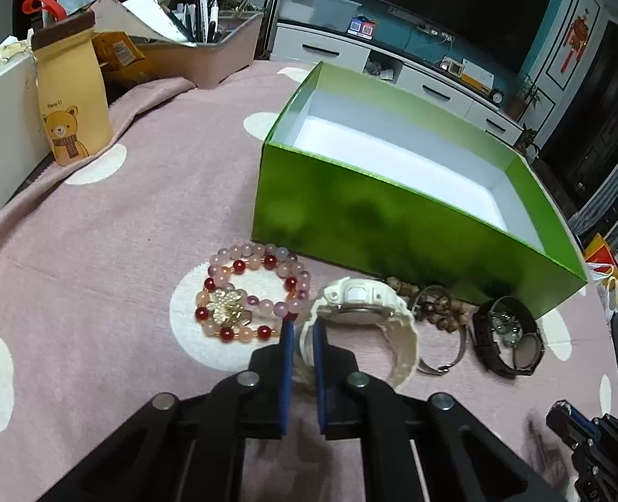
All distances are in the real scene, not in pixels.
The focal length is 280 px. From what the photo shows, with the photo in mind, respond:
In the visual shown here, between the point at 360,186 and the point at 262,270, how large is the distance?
3.02 inches

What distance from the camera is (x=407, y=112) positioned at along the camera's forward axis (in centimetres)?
27.0

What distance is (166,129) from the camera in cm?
22.9

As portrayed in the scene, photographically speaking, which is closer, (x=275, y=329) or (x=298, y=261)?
(x=275, y=329)

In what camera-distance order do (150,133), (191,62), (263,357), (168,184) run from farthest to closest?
(191,62), (150,133), (168,184), (263,357)

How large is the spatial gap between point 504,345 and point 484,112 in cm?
214.0

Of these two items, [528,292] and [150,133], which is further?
[150,133]

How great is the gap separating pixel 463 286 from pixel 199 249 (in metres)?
0.181

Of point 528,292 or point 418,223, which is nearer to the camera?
point 418,223

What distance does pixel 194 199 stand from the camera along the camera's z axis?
185 mm

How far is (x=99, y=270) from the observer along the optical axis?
13.3 centimetres

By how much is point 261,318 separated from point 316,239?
0.183ft

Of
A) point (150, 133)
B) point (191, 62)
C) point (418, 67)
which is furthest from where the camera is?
point (418, 67)

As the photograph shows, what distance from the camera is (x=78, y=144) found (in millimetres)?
166

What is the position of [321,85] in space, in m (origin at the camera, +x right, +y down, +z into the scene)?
(0.015, -0.183, 0.264)

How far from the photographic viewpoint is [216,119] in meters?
0.256

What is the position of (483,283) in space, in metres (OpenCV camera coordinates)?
(0.126, 0.023, 0.167)

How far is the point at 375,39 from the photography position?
151.1 centimetres

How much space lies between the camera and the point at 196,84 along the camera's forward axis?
0.296 m

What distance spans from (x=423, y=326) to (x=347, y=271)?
0.214ft

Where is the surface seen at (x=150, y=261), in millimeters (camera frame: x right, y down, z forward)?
(-97, 6, 148)

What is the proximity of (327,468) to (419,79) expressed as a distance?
6.548ft

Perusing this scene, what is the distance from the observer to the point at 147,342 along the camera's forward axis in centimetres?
12.0
